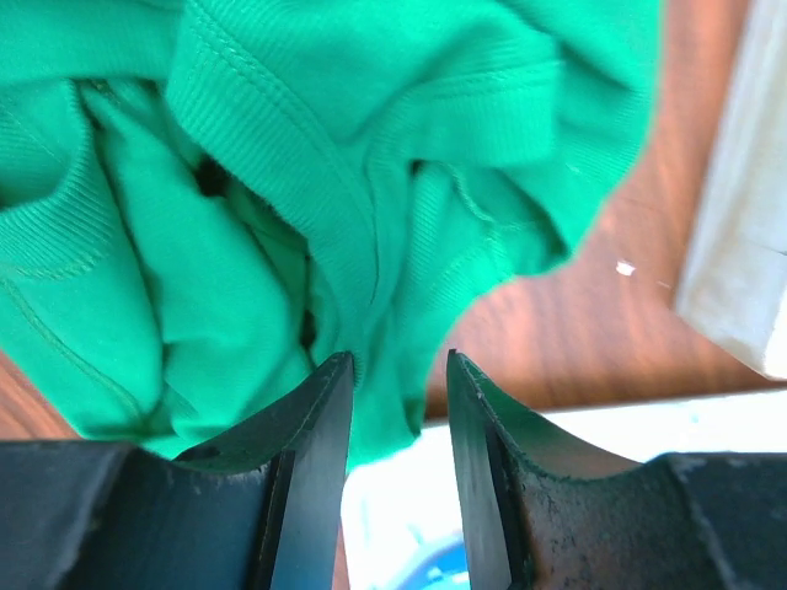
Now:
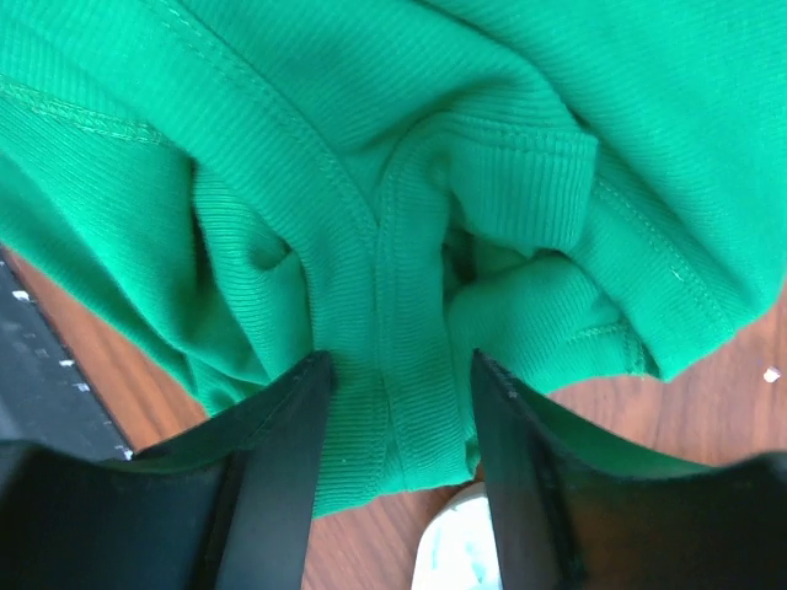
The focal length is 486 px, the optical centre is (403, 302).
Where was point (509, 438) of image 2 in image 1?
on the gripper
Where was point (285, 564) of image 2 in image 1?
on the gripper
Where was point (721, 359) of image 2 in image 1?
[577, 260]
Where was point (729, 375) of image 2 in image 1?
[589, 275]
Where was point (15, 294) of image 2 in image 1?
out of view
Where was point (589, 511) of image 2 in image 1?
on the gripper
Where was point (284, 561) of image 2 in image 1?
on the gripper
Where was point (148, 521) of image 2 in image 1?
on the gripper
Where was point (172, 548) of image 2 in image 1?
on the gripper
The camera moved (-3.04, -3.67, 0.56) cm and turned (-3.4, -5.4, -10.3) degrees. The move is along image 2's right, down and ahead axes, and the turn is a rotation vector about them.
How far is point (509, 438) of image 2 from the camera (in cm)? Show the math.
In image 1: it moves with the camera, so can't triangulate
Depth: about 9.2 cm
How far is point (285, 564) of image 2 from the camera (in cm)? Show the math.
In image 1: it moves with the camera, so can't triangulate
Depth: about 9.2 cm
